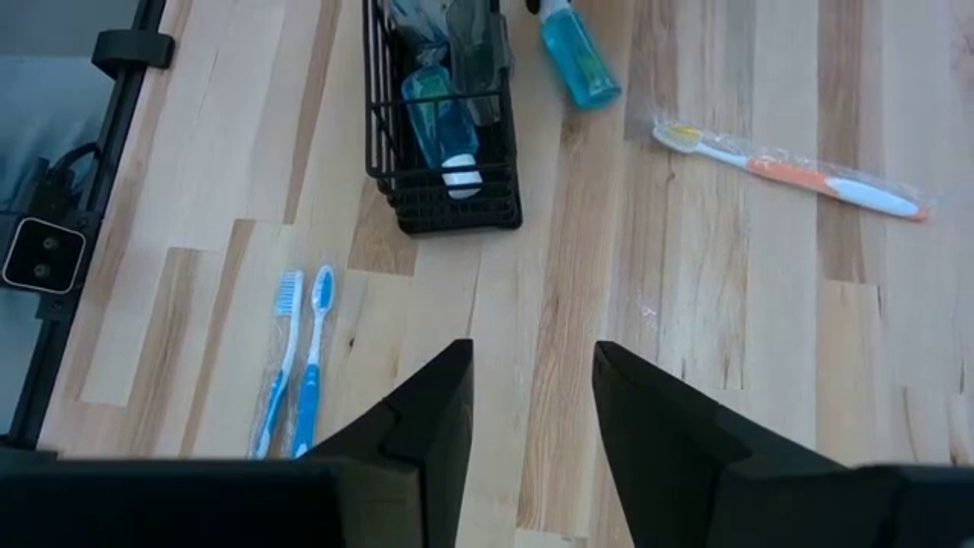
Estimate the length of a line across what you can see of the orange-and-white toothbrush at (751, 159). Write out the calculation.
True size ≈ 18.4 cm
Endpoints: (655, 130), (927, 213)
Apparent size = sqrt((927 - 655)^2 + (213 - 130)^2) = 284 px
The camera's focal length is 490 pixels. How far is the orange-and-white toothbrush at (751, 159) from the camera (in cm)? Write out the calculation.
Distance = focal length * true size / apparent size = 490 * 18.4 / 284 = 31.7 cm
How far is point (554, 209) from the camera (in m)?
0.34
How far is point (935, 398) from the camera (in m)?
0.30
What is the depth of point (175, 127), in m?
0.36
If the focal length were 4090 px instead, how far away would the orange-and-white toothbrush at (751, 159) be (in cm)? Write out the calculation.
Distance = focal length * true size / apparent size = 4090 * 18.4 / 284 = 265.0 cm
